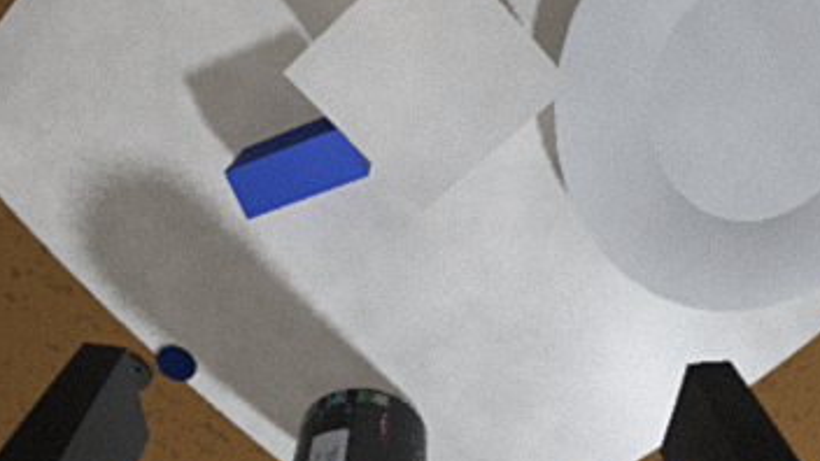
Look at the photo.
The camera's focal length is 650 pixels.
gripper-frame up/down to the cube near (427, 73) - 3.0 cm up
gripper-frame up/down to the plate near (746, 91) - 1.5 cm up
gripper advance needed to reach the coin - 17.2 cm
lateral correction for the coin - 12.1 cm left
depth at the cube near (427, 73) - 19.6 cm
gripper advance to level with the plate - 17.3 cm
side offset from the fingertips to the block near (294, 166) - 4.4 cm left
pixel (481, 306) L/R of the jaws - Right
